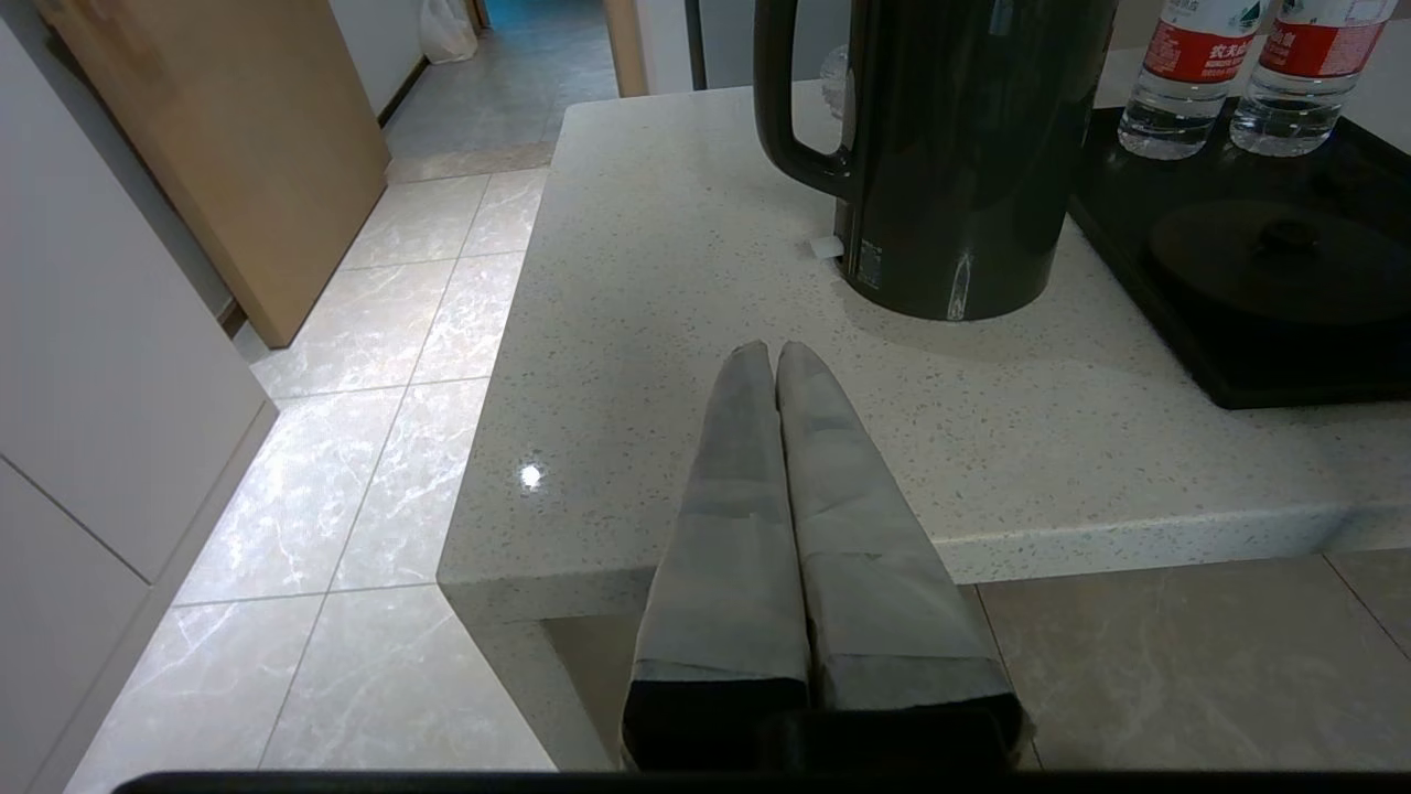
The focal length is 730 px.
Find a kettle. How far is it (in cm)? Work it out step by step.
Position in the image: (956, 154)
Edges: (771, 161), (1078, 161)
Span in pixels = 1078 - 771 = 307 px
Actual span: about 16.8 cm
Distance = focal length * actual span / span in pixels = 730 * 16.8 / 307 = 39.9 cm
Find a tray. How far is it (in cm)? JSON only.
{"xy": [1236, 374], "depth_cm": 37.5}
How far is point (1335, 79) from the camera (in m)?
0.519
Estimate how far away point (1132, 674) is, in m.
1.138
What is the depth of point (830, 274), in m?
0.494
